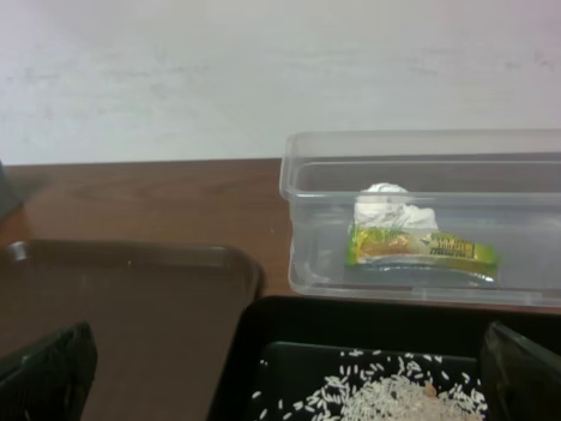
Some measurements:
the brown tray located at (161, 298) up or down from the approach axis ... Down.
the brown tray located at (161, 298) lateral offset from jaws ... Left by 11 centimetres.
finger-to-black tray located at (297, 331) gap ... 21 centimetres.
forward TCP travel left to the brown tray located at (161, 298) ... 22 centimetres.
